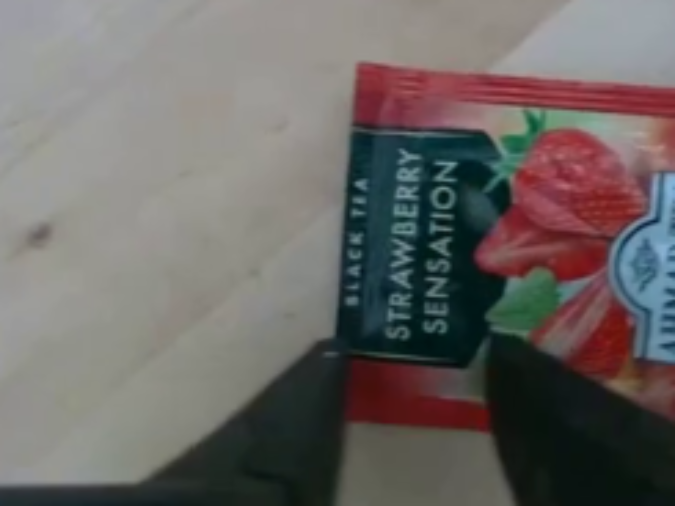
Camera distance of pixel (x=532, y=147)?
3.1 inches
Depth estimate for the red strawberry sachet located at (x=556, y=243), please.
3.1 inches
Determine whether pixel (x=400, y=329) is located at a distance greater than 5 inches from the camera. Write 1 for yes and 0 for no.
0
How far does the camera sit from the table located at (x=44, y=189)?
3.8 inches
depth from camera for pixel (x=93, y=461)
3.8 inches
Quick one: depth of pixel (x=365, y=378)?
3.3 inches
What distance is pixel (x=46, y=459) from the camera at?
3.8 inches
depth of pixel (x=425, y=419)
3.2 inches
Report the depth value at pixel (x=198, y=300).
3.7 inches
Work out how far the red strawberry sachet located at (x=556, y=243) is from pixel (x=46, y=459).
3.4 inches
